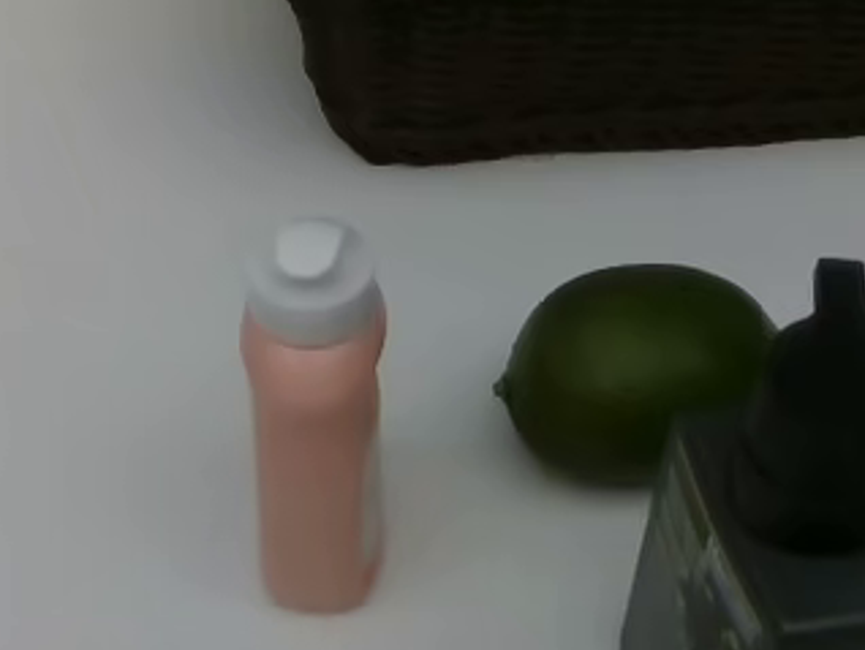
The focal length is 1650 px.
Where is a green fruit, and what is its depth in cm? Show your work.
Location: (626, 371)
Opposite edges: (532, 449), (718, 278)
Span in the image = √((718 - 532)² + (449 - 278)²) = 253 px
Physical span ≈ 6.7 cm
Distance from the camera = focal length · physical span / span in the image = 1650 · 6.7 / 253 = 43.7 cm
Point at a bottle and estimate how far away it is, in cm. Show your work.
Location: (316, 452)
Opposite edges: (254, 416), (379, 416)
Span in the image = 379 - 254 = 125 px
Physical span ≈ 2.9 cm
Distance from the camera = focal length · physical span / span in the image = 1650 · 2.9 / 125 = 38.3 cm
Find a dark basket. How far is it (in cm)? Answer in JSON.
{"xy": [694, 4], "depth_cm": 48.8}
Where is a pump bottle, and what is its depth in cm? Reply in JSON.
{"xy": [779, 626], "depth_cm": 30.6}
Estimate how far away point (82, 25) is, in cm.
58.7
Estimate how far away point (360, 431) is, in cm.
38.2
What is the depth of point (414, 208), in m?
0.534
